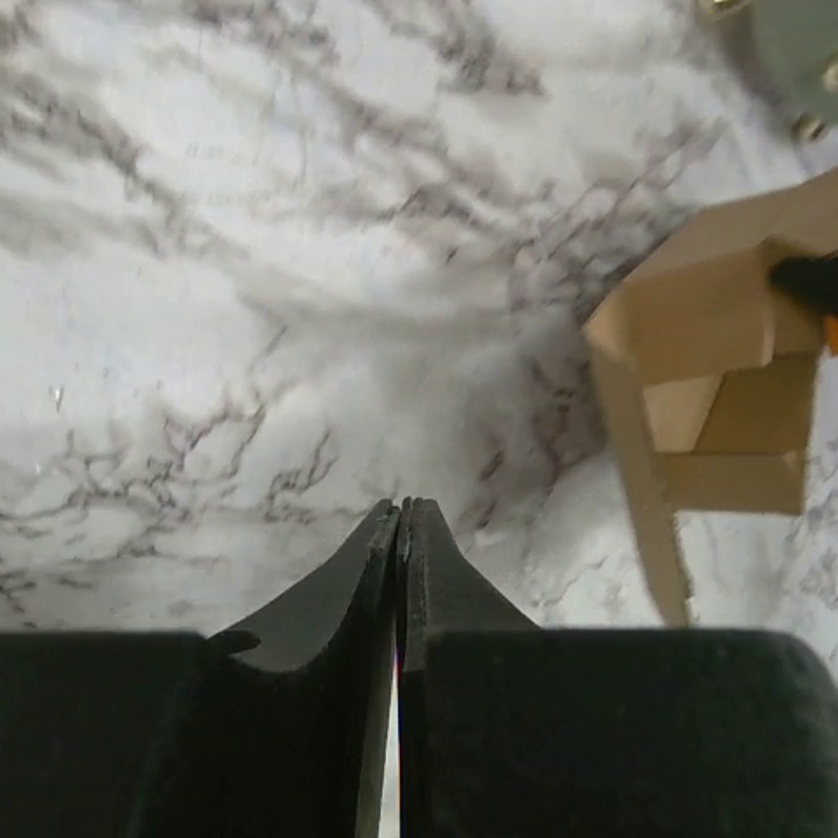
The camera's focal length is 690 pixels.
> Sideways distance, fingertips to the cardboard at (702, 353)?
3.9 inches right
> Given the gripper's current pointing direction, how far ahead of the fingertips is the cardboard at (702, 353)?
3.3 inches
